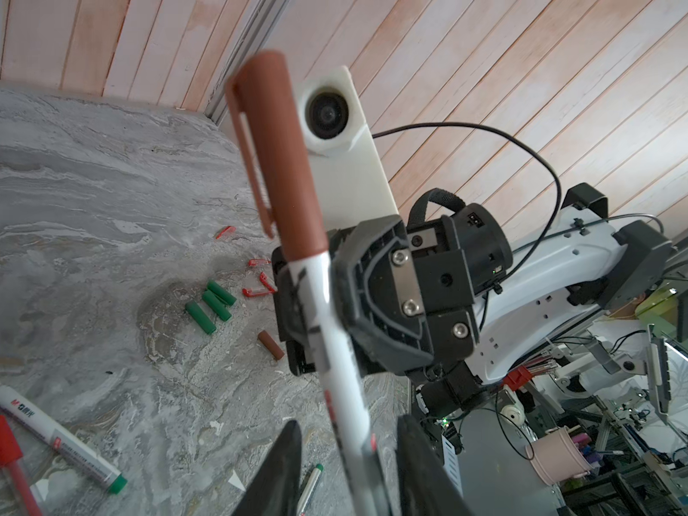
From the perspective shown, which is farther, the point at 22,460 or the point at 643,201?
the point at 643,201

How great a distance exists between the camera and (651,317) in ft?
2.186

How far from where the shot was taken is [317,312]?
7.6 centimetres

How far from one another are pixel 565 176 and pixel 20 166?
0.917m

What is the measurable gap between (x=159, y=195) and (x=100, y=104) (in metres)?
0.184

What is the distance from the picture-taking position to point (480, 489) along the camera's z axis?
1.640ft

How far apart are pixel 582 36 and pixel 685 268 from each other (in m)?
0.514

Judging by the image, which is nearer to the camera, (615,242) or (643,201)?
(615,242)

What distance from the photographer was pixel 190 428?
259 mm

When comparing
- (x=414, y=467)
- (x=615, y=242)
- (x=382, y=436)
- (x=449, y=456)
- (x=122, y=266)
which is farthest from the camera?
(x=449, y=456)

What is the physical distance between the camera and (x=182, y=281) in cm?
35.3

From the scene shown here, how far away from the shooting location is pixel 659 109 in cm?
58.9

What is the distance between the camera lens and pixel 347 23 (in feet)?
2.052

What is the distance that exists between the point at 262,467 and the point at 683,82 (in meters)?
0.934

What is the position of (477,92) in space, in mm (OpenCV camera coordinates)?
(290, -337, 632)

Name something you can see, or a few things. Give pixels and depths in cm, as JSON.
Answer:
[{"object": "barrel", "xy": [342, 379], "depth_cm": 7.6}, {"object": "brown cap", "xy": [271, 345], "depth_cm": 37.5}]

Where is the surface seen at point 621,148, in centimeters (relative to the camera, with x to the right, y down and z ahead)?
(60.6, -22.2, 62.3)

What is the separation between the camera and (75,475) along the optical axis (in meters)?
0.196
